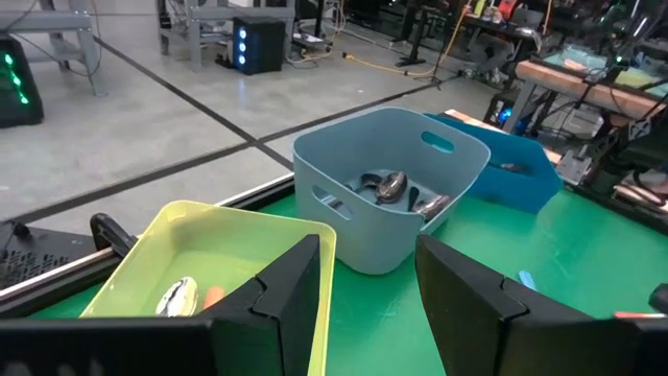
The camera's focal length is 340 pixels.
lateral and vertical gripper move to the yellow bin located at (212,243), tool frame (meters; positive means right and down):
[-0.16, 0.13]
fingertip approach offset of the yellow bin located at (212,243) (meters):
0.25
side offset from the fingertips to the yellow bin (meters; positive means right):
-0.16
